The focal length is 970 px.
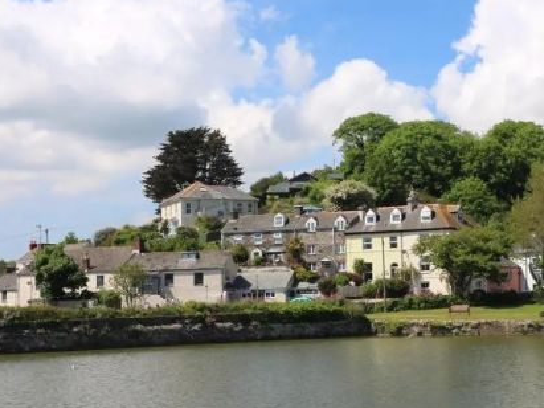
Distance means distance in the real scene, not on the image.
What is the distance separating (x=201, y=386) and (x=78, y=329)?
26.5m

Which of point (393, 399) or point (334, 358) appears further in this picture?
point (334, 358)

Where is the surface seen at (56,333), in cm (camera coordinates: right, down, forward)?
(-1443, 865, 6498)

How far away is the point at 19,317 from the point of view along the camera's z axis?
6413 centimetres

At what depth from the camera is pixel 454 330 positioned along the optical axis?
6857 cm

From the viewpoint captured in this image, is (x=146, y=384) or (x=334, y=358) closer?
(x=146, y=384)

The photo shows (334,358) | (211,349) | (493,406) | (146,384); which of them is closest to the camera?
(493,406)

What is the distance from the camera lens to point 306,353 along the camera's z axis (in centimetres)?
5802

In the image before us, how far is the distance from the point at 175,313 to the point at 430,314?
20.3m

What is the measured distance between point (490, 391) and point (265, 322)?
121ft

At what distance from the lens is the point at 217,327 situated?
70.1 metres

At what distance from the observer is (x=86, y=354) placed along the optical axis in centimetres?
6208

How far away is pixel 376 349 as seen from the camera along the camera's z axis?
196 ft

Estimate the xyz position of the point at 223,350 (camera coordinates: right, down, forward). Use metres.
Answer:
(-3.16, 9.46, 62.51)

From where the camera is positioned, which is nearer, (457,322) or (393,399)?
(393,399)

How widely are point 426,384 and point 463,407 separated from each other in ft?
22.3

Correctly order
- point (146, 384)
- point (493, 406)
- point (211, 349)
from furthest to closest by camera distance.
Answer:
point (211, 349), point (146, 384), point (493, 406)

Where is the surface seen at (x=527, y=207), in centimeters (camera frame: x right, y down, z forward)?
(2040, 28, 7676)

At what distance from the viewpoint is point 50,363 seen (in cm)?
5541

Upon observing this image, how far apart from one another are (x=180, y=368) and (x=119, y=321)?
1837 centimetres

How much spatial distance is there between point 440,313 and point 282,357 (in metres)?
24.5

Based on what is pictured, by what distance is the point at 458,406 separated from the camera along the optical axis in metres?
32.1

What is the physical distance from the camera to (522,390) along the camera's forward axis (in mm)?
35806
